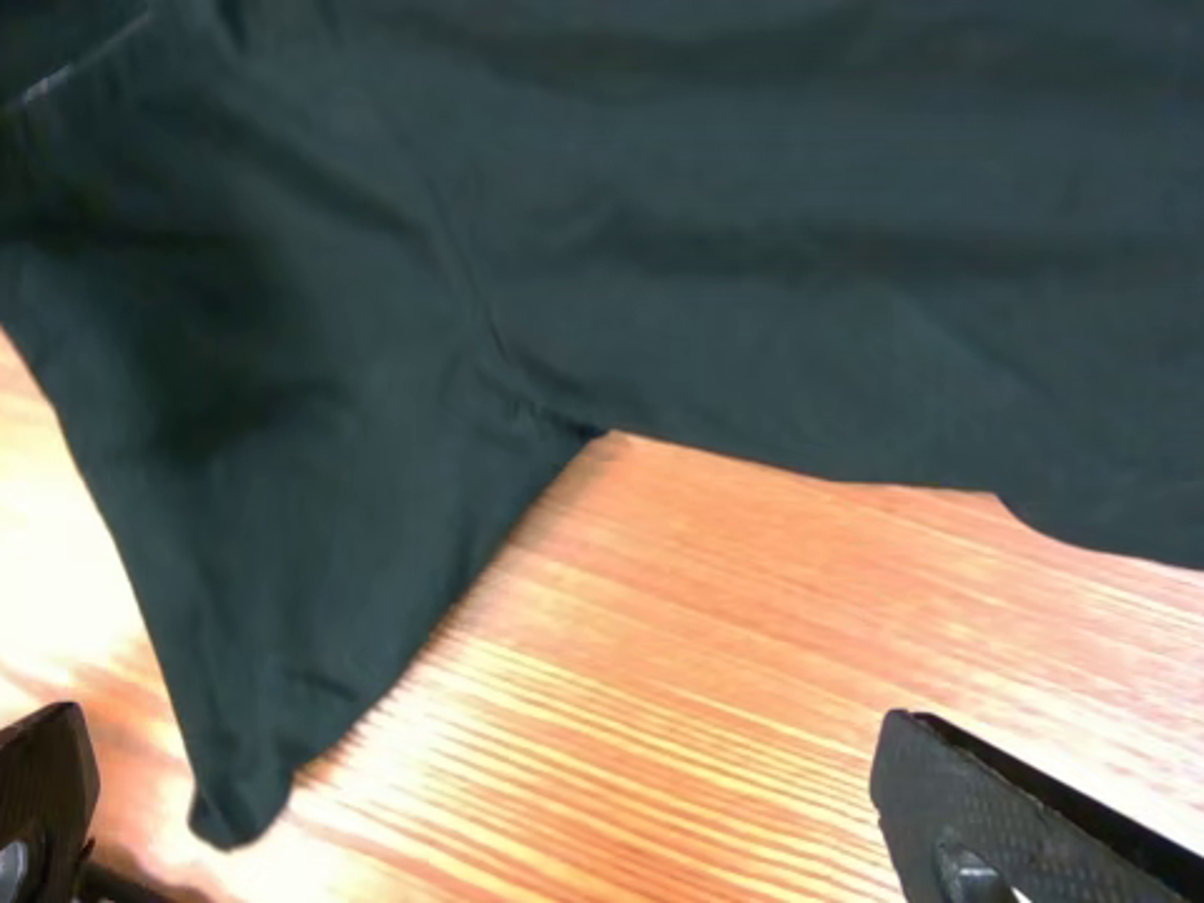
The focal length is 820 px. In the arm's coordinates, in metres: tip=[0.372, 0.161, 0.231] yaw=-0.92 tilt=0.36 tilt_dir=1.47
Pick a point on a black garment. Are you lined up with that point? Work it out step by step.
Black garment: pixel (372, 242)
Spot straight below the gripper: (667, 430)
Offset right in the image: about -0.125 m
Offset up in the image: about 0.075 m
Image right, in the arm's axes = (cos(yaw), sin(yaw)) = (cos(-0.92), sin(-0.92)) = (0.606, -0.796)
Image up, in the arm's axes = (-sin(yaw), cos(yaw)) = (0.796, 0.606)
Move = offset right * image right + offset up * image up = -0.125 * (0.606, -0.796) + 0.075 * (0.796, 0.606) = (-0.016, 0.145) m
New position = tip + move = (0.372, 0.161) + (-0.016, 0.145) = (0.356, 0.306) m
Distance to move = sqrt((-0.016)^2 + 0.145^2) = 0.146 m
Lined up (within 0.02 m)? 0.146 >= 0.02, so no
